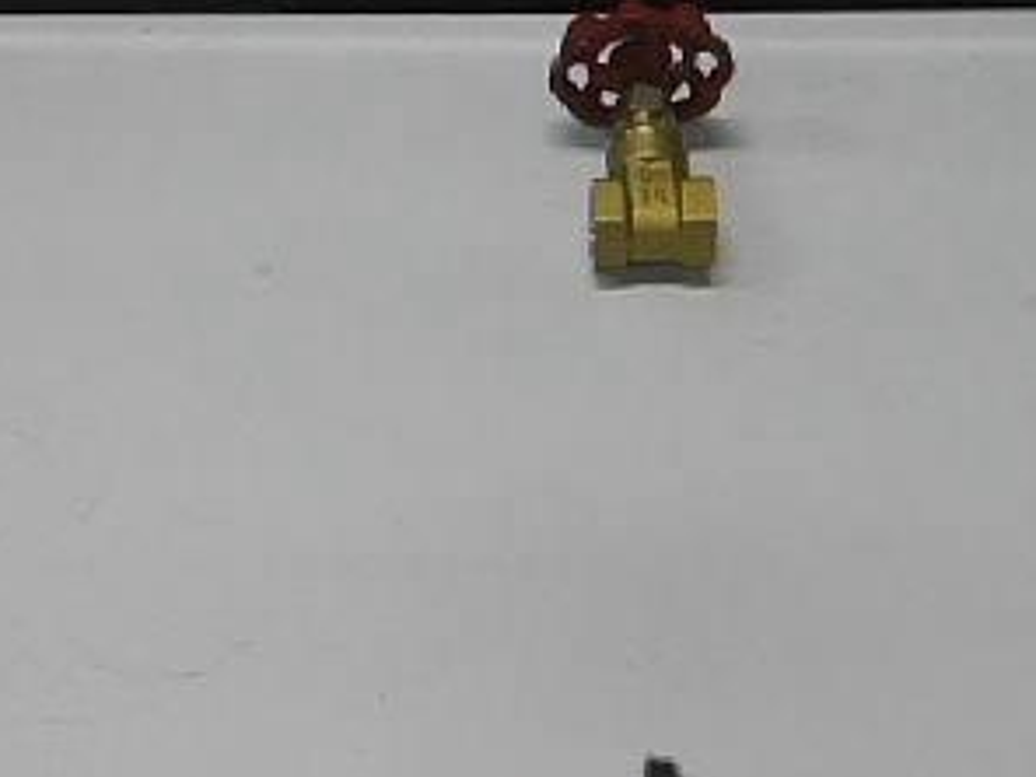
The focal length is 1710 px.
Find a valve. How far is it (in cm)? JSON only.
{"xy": [638, 68], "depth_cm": 48.6}
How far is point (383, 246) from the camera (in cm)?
47.7
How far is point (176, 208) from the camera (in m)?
0.48
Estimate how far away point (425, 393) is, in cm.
44.2
